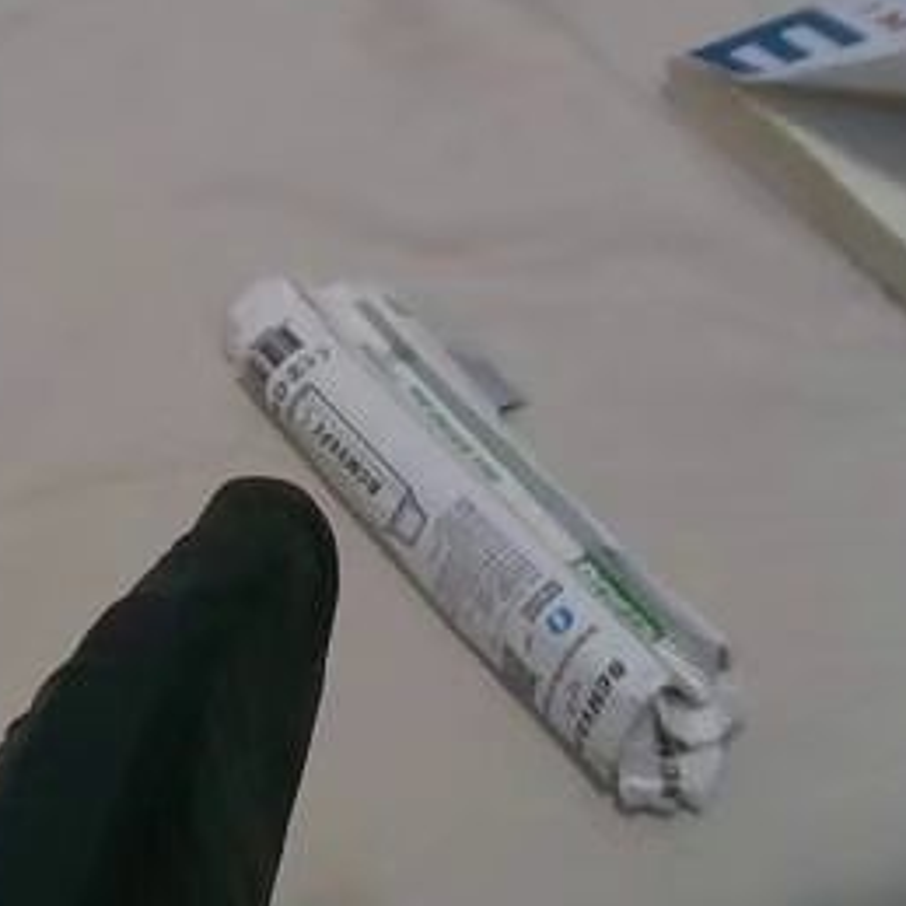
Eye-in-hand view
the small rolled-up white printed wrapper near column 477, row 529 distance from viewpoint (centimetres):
27.3
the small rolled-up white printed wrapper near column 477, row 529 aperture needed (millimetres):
33
